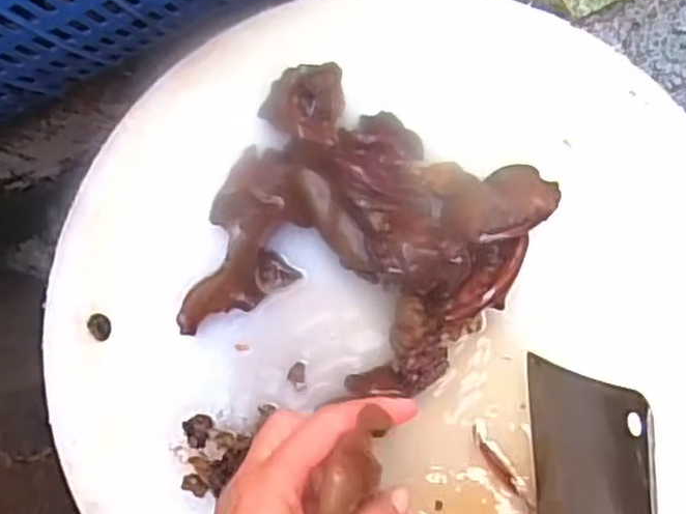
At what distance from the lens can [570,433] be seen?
1.256ft

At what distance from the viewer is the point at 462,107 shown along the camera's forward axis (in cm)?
43.6

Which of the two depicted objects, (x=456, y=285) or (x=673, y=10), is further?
(x=673, y=10)

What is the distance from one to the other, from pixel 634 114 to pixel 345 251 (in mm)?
176

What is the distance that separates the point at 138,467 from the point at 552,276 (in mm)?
271

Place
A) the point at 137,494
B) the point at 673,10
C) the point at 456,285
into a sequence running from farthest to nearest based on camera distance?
1. the point at 673,10
2. the point at 137,494
3. the point at 456,285

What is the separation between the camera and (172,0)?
1.707 feet

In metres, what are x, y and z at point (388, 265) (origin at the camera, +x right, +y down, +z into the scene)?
(0.024, 0.005, 0.399)

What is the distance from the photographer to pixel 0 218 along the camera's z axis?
0.800 m

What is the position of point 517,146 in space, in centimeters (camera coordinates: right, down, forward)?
(9.8, -6.2, 42.4)

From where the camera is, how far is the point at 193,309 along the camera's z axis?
18.24 inches

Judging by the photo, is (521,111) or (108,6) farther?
(108,6)

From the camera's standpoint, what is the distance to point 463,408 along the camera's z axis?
43.4 centimetres

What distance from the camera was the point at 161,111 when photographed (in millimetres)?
461

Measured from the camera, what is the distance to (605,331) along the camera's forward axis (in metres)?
0.426

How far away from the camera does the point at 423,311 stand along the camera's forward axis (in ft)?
1.349

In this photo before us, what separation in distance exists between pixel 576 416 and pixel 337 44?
0.799ft

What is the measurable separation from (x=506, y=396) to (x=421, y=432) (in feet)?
0.174

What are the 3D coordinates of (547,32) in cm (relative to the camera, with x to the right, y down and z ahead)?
(11.6, -12.7, 42.4)

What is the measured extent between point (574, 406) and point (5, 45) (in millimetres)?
420

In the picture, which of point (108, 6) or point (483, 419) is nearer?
point (483, 419)

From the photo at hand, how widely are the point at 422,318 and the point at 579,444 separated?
0.331ft

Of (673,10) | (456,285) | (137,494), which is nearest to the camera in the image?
(456,285)
